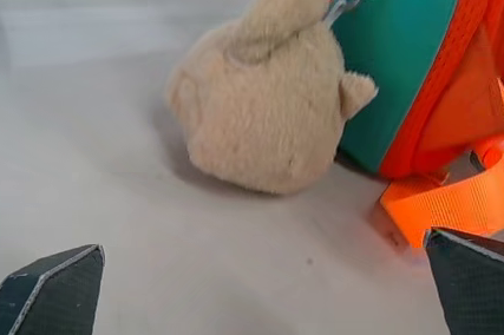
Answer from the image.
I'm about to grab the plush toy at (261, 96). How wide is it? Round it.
0.08 meters.
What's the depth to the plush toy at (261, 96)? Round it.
0.18 meters.
